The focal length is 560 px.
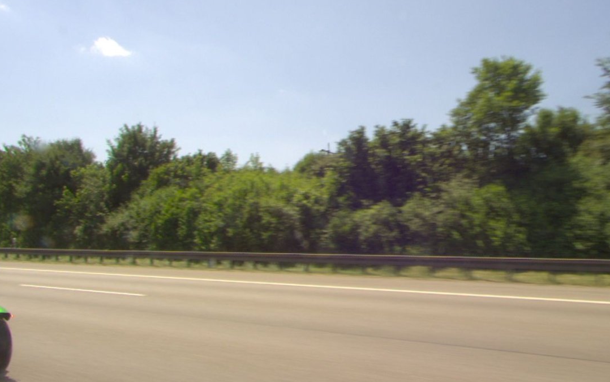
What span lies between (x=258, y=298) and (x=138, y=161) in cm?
3159

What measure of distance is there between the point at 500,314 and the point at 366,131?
19.8 metres

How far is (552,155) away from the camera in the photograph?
25138 mm

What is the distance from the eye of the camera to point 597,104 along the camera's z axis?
25354mm

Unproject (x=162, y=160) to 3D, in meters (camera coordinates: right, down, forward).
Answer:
(-10.44, -2.13, 43.82)

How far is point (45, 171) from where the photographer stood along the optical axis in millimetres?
44207

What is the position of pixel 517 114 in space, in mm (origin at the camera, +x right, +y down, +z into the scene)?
(9202, -3202, 23313)

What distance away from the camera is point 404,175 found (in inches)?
1118

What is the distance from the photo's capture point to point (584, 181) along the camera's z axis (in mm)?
21921

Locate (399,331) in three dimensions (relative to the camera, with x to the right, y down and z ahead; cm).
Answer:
(144, 204, 823)

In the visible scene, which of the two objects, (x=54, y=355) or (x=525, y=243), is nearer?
(x=54, y=355)

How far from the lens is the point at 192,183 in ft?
118

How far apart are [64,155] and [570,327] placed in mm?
43260

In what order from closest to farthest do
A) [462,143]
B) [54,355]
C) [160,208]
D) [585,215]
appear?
[54,355] → [585,215] → [462,143] → [160,208]

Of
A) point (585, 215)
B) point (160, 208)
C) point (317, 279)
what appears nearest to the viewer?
point (317, 279)

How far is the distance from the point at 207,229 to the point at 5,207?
28.2 metres

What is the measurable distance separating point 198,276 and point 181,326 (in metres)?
10.7

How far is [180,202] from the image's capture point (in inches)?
1390

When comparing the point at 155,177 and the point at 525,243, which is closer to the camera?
the point at 525,243

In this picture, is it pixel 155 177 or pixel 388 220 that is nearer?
pixel 388 220

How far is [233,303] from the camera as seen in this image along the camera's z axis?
1214cm

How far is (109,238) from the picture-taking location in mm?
39019

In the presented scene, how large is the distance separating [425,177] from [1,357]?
22.8 metres
